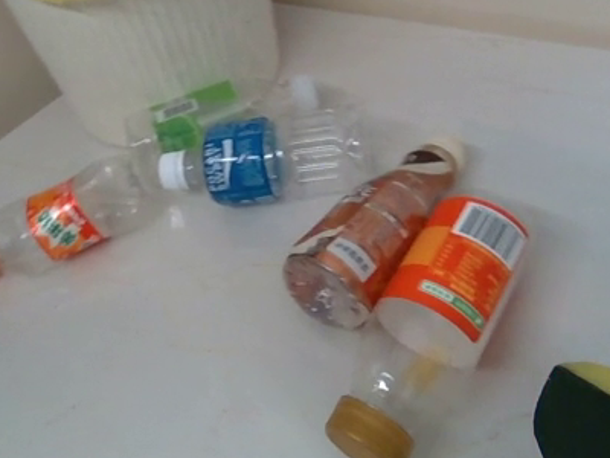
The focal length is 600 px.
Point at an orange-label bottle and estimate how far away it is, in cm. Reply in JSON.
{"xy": [461, 263], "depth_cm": 30.8}
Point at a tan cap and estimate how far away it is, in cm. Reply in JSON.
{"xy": [359, 428], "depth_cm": 27.7}
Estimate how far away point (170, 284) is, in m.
0.43
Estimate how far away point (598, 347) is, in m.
0.32
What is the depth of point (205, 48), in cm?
50.3
